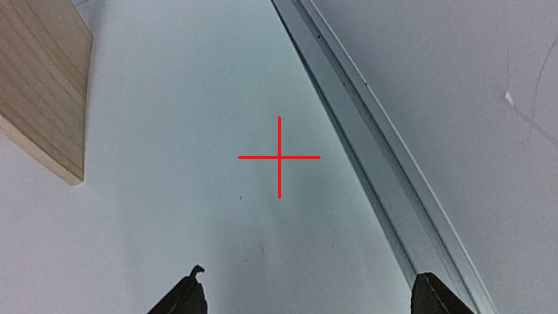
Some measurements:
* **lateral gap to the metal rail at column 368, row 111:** Right 5.1 cm.
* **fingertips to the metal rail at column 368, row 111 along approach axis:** 20.0 cm.
